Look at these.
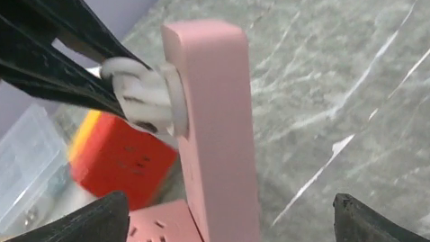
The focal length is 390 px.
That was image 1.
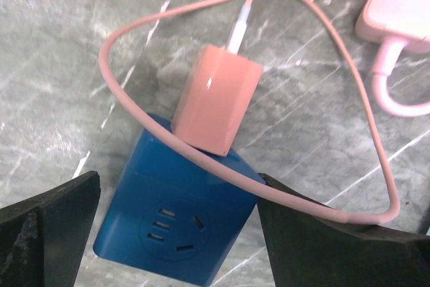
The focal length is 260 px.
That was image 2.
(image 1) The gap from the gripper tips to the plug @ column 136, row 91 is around 6.0 centimeters.
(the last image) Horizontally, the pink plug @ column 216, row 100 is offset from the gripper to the right.
